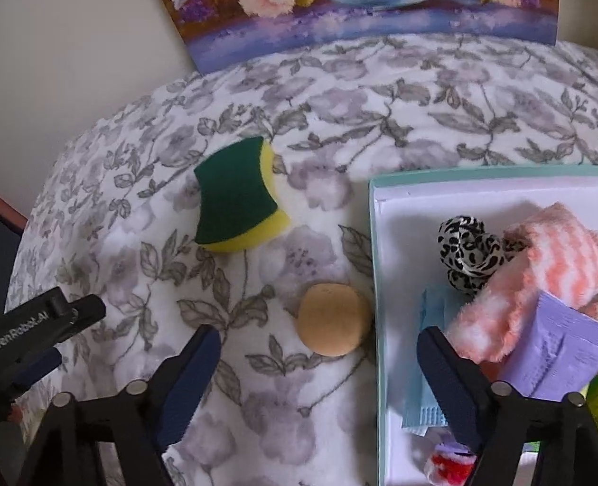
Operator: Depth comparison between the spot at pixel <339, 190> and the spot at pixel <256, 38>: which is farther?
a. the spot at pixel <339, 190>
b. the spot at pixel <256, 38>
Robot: b.
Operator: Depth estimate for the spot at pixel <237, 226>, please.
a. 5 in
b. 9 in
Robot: b.
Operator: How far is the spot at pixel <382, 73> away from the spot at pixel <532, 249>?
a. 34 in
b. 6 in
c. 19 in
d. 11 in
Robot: d.
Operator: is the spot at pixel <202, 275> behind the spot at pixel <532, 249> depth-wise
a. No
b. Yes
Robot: b.
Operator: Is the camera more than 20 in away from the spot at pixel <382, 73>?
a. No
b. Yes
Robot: a.
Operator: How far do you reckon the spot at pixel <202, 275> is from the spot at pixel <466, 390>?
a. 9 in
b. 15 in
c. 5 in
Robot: a.
